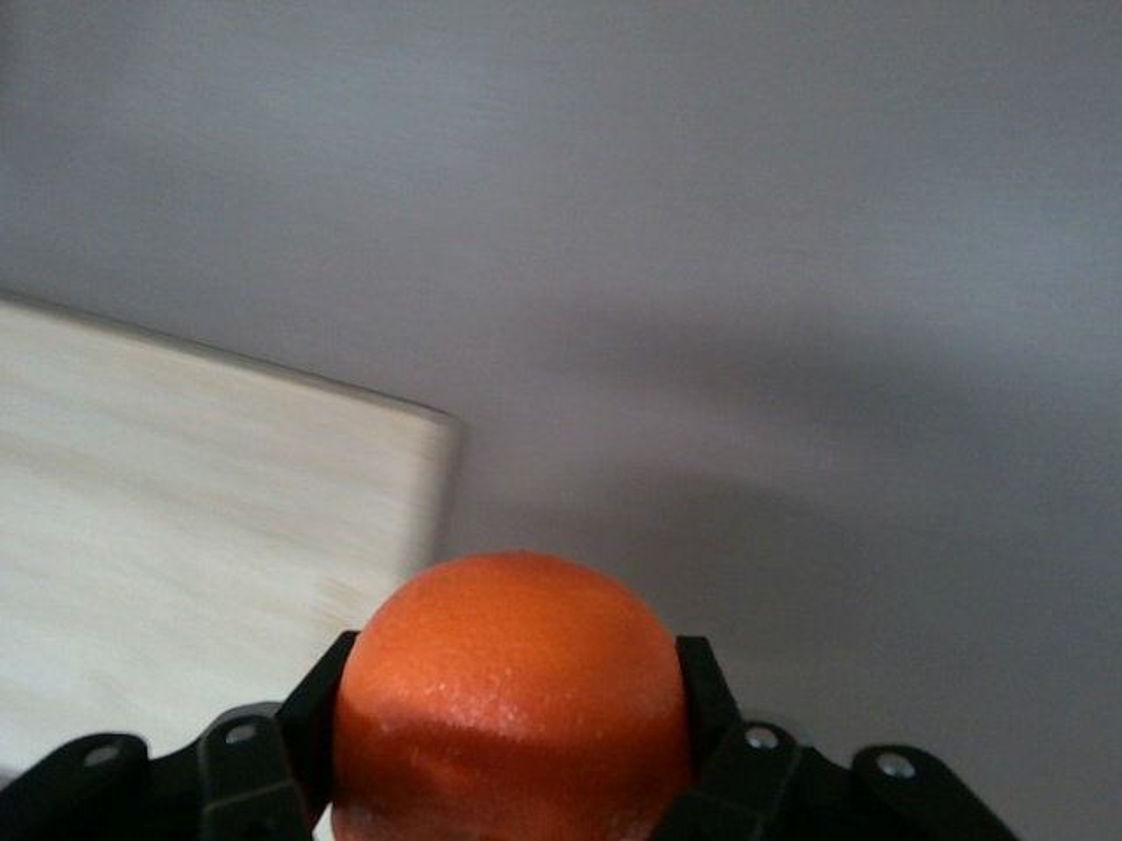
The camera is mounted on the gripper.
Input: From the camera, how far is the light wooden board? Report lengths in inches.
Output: 11.6 in.
